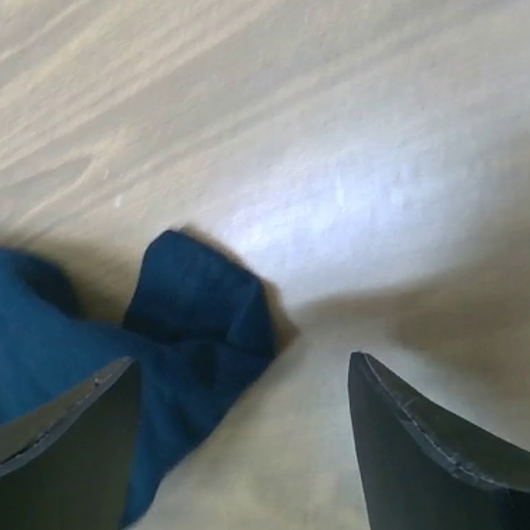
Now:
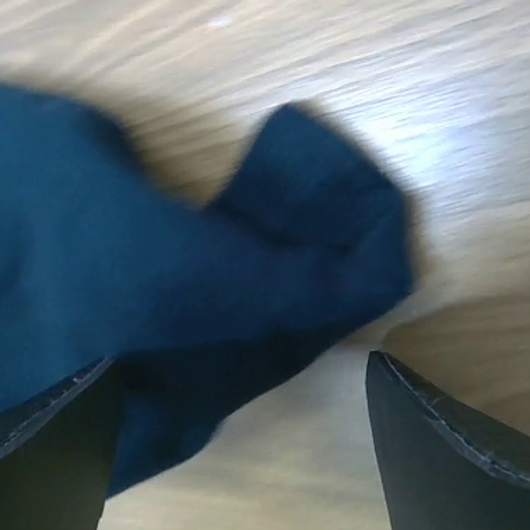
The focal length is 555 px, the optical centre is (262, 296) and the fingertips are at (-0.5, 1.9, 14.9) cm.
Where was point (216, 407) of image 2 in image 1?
[150, 475]
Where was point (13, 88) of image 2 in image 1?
out of view
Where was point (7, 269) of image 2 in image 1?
out of view
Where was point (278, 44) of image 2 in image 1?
[160, 209]
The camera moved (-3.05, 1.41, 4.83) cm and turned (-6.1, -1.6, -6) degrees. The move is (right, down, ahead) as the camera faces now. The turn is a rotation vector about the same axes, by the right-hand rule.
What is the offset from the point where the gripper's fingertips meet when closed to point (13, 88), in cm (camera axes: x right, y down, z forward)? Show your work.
Same point in image 1: out of view, so can't triangulate
Estimated depth ≈ 19.4 cm
Right of the camera = (x - centre x) × depth / focal length = (13 - 262) × 19.4 / 555 = -8.7 cm
Down from the camera = (y - centre y) × depth / focal length = (88 - 296) × 19.4 / 555 = -7.3 cm
From the fingertips = (right, down, depth) - fingertips = (-8.7, -7.3, 19.4) - (-0.5, 1.9, 14.9) = (-8.2, -9.2, 4.5) cm
Between the fingers? no
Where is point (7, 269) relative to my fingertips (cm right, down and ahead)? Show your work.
Same point in image 1: out of view, so can't triangulate
Estimated depth ≈ 19.1 cm
Right of the camera = (x - centre x) × depth / focal length = (7 - 262) × 19.1 / 555 = -8.8 cm
Down from the camera = (y - centre y) × depth / focal length = (269 - 296) × 19.1 / 555 = -0.9 cm
From the fingertips = (right, down, depth) - fingertips = (-8.8, -0.9, 19.1) - (-0.5, 1.9, 14.9) = (-8.3, -2.8, 4.2) cm
Between the fingers? no
